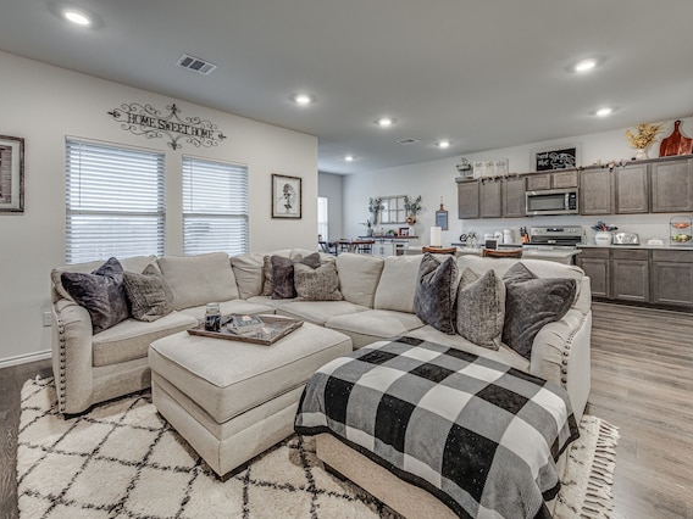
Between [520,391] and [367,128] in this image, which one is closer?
[520,391]

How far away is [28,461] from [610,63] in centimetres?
538

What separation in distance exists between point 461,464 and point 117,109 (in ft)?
14.6

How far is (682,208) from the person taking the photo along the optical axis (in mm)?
5000

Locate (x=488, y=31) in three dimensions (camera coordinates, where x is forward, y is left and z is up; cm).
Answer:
(284, -114, 184)

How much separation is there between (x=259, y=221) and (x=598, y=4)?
4133mm

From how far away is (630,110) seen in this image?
4.76 m

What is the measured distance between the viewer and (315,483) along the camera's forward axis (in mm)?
1641

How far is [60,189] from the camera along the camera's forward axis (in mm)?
3386

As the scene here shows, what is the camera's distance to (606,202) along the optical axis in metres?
5.56

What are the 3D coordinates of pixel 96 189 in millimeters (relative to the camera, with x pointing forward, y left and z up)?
(3657, 2616, 736)

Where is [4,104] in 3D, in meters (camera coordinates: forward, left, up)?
(3.09, 3.04, 1.38)

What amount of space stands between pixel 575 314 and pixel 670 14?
244cm

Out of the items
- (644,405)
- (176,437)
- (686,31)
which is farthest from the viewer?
(686,31)

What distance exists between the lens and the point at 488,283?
2176 mm

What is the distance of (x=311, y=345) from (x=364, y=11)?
7.86 ft

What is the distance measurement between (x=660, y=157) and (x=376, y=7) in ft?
16.4

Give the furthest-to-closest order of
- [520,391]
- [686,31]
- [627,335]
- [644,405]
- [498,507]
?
[627,335]
[686,31]
[644,405]
[520,391]
[498,507]

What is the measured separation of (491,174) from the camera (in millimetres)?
6788

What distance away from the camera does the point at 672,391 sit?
259 centimetres

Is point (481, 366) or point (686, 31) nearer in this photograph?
point (481, 366)

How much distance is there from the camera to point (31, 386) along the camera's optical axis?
2.68 metres

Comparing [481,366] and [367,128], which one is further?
[367,128]
